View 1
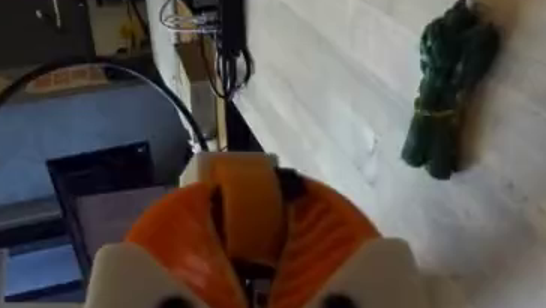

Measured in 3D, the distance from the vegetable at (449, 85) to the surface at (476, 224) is 9.0 cm.
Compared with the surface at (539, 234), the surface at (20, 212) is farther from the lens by 284.3 cm.
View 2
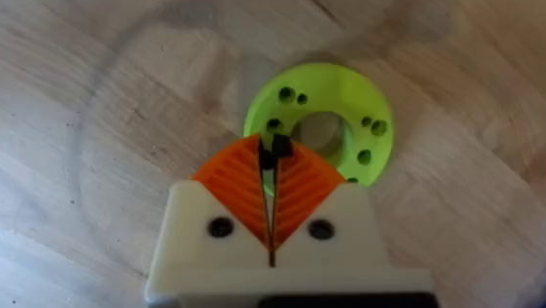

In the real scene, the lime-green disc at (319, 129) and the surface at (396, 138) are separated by 5.2 cm, point to point.
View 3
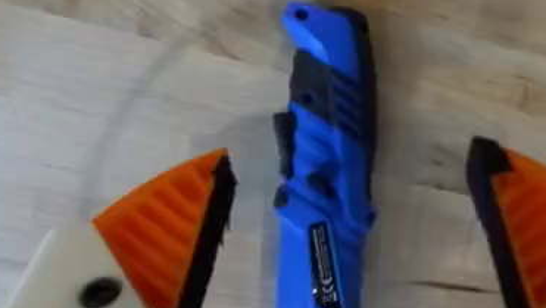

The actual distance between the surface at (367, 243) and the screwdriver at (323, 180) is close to 6.7 cm.
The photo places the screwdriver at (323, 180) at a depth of 27.7 cm.
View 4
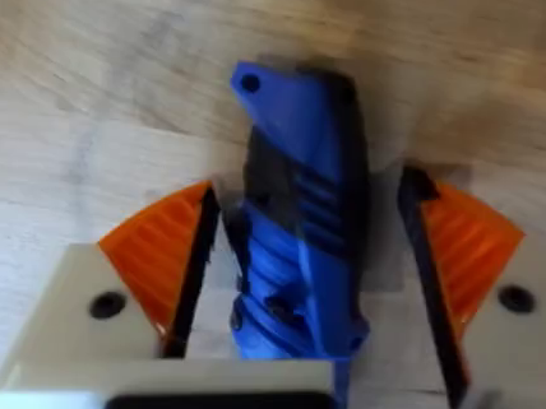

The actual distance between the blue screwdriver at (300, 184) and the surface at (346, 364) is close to 9.0 cm.
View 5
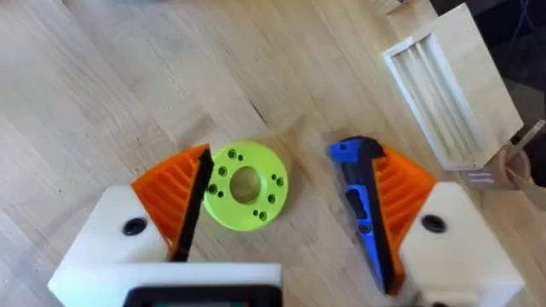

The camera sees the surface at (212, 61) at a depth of 32.6 cm.
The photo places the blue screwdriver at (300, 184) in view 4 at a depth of 17.1 cm.
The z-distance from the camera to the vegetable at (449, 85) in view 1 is 30.2 cm.
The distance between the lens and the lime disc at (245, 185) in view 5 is 31.3 cm.
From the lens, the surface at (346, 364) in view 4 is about 20.8 cm away.
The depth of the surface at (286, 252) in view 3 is 27.9 cm.
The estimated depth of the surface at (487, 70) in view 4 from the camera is 18.7 cm.
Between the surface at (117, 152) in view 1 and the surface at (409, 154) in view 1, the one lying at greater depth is the surface at (117, 152) in view 1.
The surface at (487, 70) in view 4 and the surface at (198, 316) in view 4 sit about 17.1 cm from each other.
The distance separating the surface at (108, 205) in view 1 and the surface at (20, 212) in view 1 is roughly 226.5 cm.
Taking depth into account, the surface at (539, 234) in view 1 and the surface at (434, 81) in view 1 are 9.6 cm apart.
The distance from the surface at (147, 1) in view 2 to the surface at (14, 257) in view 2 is 18.3 cm.
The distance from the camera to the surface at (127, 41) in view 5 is 29.7 cm.
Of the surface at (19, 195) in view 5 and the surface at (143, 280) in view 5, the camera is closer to the surface at (143, 280) in view 5.
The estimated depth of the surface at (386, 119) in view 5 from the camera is 40.0 cm.
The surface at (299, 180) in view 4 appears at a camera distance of 17.0 cm.
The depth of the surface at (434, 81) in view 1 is 30.3 cm.
